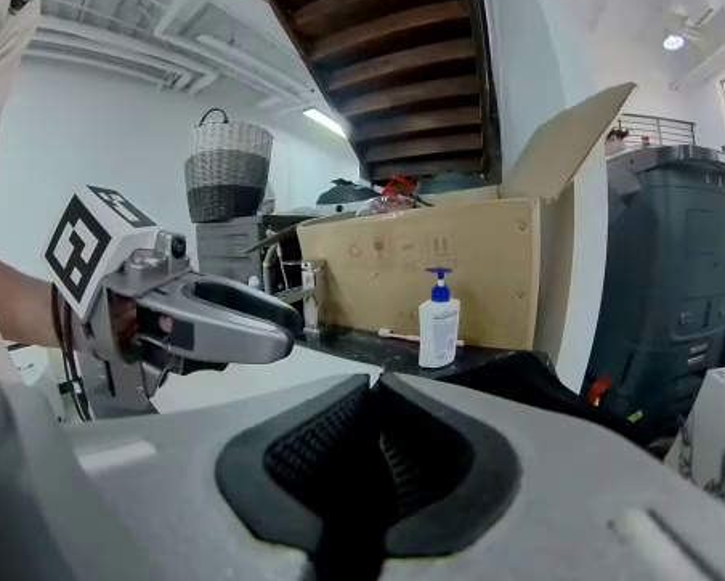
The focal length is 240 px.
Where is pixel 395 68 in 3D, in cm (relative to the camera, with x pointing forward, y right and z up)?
(127.1, 21.7, 154.6)

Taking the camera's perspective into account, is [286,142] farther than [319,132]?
No

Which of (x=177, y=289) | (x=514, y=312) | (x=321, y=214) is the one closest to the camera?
(x=177, y=289)

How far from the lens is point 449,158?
200.4 centimetres

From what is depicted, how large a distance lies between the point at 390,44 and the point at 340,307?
180.4 cm

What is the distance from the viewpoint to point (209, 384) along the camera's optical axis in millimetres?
387

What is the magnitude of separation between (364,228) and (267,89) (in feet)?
9.068

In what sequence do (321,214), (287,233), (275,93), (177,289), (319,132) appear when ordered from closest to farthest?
(177,289), (287,233), (321,214), (275,93), (319,132)

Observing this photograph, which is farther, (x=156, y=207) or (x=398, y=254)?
(x=156, y=207)

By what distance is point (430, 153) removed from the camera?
1.943 meters

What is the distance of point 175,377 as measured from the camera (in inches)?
15.45

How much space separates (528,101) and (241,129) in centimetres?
123.8

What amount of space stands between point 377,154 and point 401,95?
69.5 centimetres

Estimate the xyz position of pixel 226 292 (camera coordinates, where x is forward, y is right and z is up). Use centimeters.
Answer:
(20.6, -12.2, -0.4)

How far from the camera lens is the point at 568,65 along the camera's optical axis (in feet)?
1.118

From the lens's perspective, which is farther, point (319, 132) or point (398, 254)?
point (319, 132)

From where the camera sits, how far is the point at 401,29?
39.26 inches

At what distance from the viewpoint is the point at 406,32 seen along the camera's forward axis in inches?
40.23

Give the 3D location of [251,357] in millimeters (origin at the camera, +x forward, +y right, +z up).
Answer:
(136, -65, -40)

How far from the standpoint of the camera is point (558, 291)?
568mm

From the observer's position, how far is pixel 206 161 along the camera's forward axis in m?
0.796

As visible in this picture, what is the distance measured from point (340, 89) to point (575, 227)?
1.924 m

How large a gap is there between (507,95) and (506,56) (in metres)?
0.265
